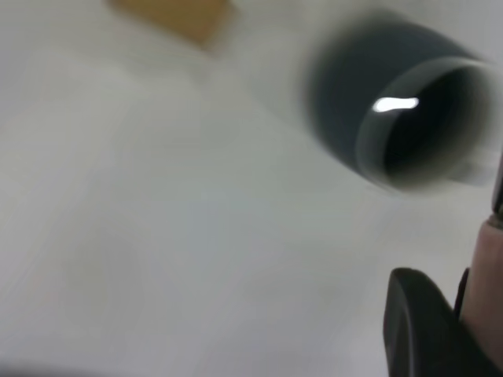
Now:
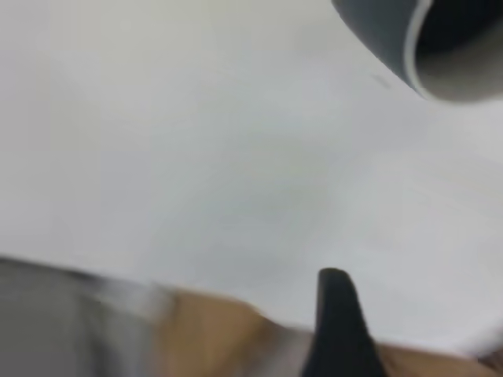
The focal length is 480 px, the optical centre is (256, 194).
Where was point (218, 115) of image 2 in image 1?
[266, 245]
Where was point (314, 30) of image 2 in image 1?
[323, 167]
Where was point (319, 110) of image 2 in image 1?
[346, 225]
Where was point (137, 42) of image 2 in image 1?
[198, 205]
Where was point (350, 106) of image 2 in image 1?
[370, 217]
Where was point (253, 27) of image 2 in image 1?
[277, 176]
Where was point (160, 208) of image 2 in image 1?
[235, 334]
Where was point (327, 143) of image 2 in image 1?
[361, 250]
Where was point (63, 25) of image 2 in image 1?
[146, 205]
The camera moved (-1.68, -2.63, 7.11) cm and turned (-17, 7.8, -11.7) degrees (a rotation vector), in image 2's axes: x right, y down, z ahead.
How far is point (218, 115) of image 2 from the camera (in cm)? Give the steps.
Match in image 1: (266, 245)
Lens distortion: small
With the camera's turn undone = (266, 245) rotated by (17, -7.8, 11.7) degrees = (204, 96)
Parallax in y = 96 - 115 = -19 px
Pixels from centre = 96 - 194 = -98 px
Depth = (focal length * move down - pixels from centre * move ahead) / parallax = (480 * (-2.63) - (-98) * 7.11) / (-19) = (-1262.4 - (-696.78)) / (-19) = -565.62 / (-19) = 29.8 cm
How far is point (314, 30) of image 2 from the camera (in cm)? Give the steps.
Match in image 1: (323, 167)
Lens distortion: small
With the camera's turn undone = (323, 167) rotated by (17, -7.8, 11.7) degrees = (279, 28)
Parallax in x = 279 - 314 = -35 px
Pixels from centre = 279 - 256 = 23 px
Depth = (focal length * move right - pixels from centre * move ahead) / parallax = (480 * (-1.68) - 23 * 7.11) / (-35) = (-806.4 - 163.53) / (-35) = -969.93 / (-35) = 27.7 cm
